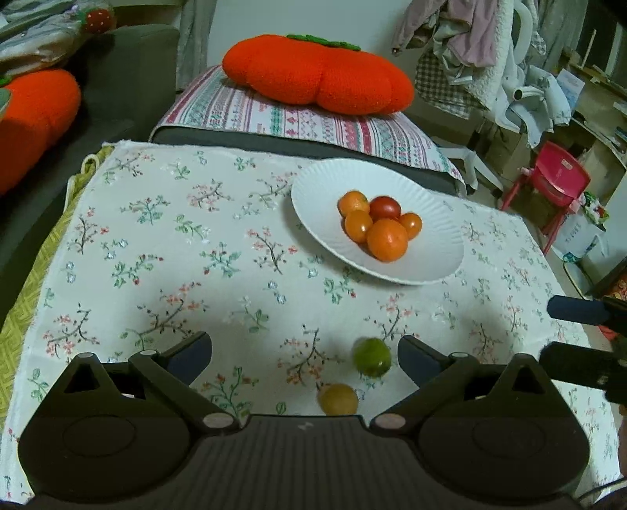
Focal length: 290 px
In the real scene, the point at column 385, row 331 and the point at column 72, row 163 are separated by forty-two centimetres, point to point.
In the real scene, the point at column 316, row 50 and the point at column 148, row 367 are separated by forty-nine centimetres, point to point.
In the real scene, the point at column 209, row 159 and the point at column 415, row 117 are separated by one hundred ninety-one centimetres, point to point.
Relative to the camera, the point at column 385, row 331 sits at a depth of twenty-six centimetres.
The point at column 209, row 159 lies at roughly thirty-five centimetres from the camera.
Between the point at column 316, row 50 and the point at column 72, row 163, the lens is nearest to the point at column 72, row 163.
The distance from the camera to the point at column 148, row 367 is eight centimetres.
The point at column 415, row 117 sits one hundred seventy-six centimetres from the camera.
